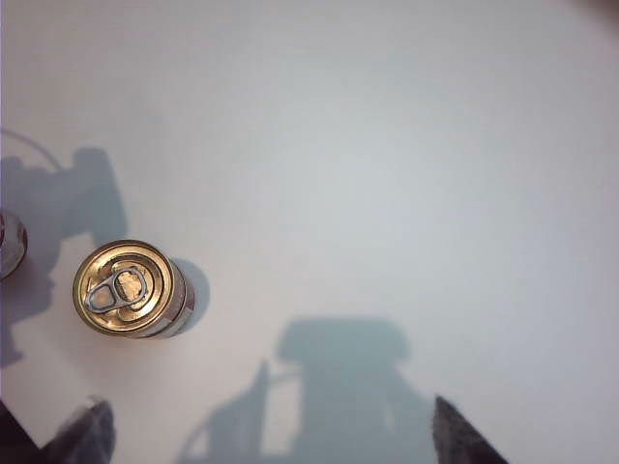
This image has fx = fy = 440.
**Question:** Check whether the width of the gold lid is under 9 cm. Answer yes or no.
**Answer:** yes

